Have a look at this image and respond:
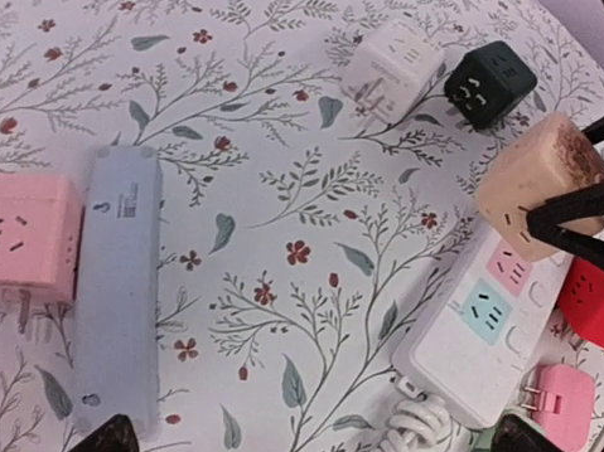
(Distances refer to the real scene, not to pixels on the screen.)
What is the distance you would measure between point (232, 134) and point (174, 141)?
4.2 centimetres

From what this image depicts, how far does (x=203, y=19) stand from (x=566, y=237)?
32.5 cm

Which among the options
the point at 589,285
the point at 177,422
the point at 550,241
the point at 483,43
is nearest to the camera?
the point at 550,241

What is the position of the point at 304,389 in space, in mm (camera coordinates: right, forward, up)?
(1, 244, -98)

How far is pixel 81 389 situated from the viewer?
0.618ft

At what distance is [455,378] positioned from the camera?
235mm

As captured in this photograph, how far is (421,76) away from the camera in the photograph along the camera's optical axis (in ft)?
0.949

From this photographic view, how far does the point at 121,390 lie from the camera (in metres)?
0.194

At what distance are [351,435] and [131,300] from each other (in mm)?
150

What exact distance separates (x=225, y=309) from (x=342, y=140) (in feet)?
0.504

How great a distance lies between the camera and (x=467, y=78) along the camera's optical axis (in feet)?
1.103

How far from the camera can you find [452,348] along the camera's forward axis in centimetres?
24.2

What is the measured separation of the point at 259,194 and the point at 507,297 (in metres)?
0.183

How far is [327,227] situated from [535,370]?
0.194 metres

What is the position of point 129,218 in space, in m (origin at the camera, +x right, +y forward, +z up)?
(-0.098, 0.231, 0.004)

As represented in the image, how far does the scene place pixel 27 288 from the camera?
0.186m

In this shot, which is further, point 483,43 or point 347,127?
point 483,43

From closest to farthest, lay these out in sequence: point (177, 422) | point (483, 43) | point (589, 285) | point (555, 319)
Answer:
point (177, 422) < point (589, 285) < point (555, 319) < point (483, 43)

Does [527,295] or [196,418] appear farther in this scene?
[527,295]

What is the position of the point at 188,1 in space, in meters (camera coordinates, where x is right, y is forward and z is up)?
(-0.104, 0.345, 0.203)

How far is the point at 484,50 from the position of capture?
324mm

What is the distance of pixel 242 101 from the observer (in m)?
0.313

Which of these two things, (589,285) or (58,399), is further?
(589,285)
